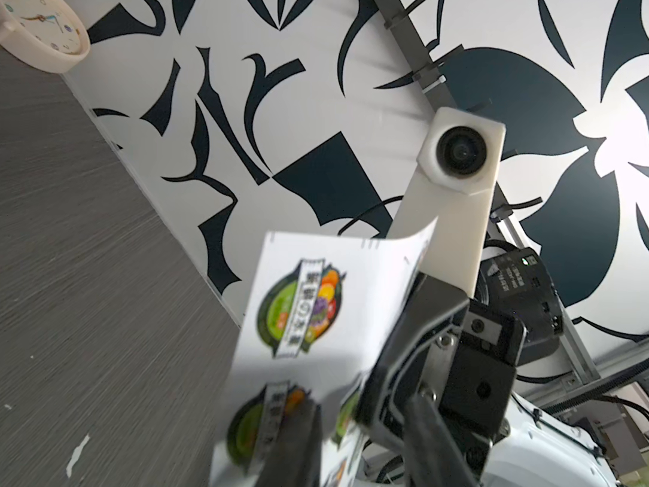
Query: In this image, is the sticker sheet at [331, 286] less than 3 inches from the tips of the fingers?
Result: Yes
